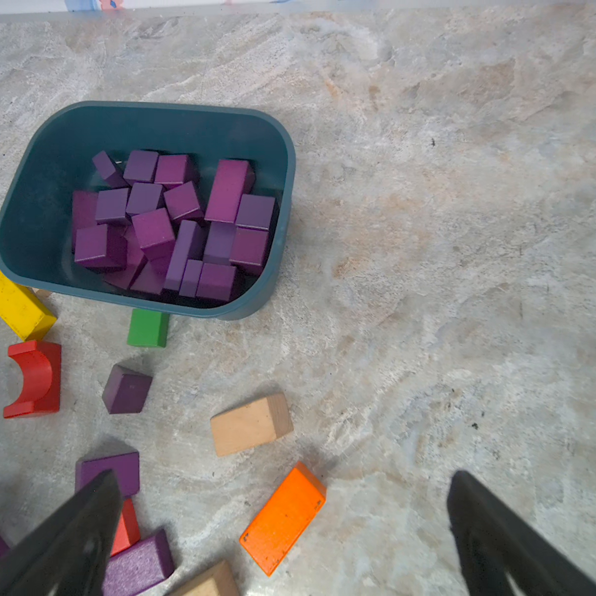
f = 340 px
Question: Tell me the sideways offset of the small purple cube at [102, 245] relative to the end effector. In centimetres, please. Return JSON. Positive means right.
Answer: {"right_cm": -16.6}

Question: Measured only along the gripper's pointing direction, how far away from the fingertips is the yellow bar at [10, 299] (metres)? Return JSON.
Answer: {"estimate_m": 0.225}

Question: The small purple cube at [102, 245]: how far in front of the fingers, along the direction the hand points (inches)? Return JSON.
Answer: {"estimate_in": 8.5}

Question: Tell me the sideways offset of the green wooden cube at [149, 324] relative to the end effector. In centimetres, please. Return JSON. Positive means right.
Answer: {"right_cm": -12.9}

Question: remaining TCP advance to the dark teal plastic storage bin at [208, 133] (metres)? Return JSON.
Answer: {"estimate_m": 0.259}

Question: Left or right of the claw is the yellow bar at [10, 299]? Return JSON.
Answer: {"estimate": "left"}

